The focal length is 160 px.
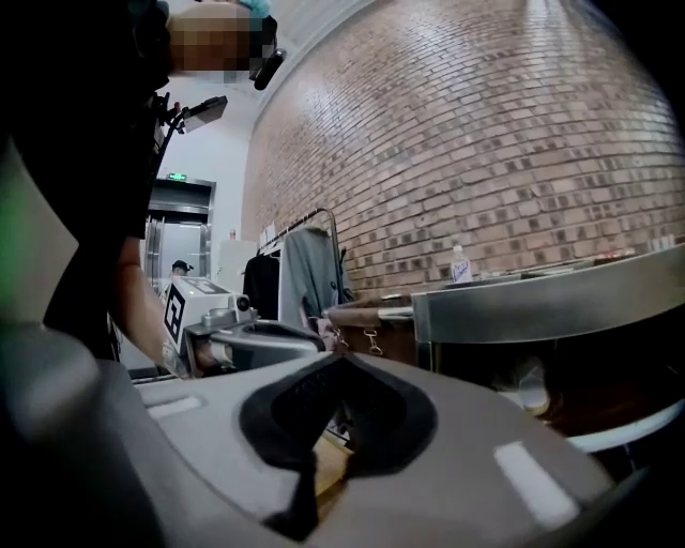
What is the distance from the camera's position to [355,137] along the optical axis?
888mm

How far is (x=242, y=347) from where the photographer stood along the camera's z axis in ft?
0.396

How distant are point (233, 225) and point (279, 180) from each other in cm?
162.3

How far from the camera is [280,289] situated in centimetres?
57.0

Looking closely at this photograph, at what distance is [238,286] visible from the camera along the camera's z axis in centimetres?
177.2

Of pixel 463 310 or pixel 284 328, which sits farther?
pixel 463 310

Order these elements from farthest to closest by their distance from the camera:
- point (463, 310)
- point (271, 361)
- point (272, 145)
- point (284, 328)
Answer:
point (272, 145) > point (463, 310) > point (284, 328) > point (271, 361)

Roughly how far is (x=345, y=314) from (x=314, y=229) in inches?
19.57

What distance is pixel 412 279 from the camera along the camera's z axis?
0.699m

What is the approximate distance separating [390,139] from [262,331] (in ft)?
3.433

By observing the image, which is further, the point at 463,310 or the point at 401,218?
the point at 401,218

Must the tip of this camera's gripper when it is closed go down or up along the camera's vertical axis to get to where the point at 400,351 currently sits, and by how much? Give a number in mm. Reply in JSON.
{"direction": "down", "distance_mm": 104}

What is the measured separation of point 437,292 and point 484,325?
0.081m

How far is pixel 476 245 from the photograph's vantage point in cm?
51.9

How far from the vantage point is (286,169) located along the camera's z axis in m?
1.502

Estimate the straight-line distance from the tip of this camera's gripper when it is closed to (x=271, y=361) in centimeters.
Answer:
6.0

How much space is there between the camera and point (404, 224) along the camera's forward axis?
719 millimetres

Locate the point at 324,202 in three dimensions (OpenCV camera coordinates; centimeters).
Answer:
(-13.2, -49.7, 108.8)

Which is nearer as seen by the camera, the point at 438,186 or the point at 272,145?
the point at 438,186

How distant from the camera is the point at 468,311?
0.616 ft

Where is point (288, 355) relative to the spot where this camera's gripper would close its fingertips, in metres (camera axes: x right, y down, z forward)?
(-0.038, 0.015, 0.015)

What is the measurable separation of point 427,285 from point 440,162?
56.3 cm

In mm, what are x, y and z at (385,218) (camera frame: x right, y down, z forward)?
(214, -274, 782)

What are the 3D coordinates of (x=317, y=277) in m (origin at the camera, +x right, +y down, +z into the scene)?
(-0.113, 0.021, 0.694)

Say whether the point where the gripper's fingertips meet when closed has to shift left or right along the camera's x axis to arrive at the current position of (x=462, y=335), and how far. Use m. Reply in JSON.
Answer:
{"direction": "right", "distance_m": 0.176}

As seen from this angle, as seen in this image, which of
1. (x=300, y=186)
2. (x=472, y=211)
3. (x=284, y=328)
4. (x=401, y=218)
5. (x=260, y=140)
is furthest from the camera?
(x=260, y=140)

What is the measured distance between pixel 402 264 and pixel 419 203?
0.958 ft
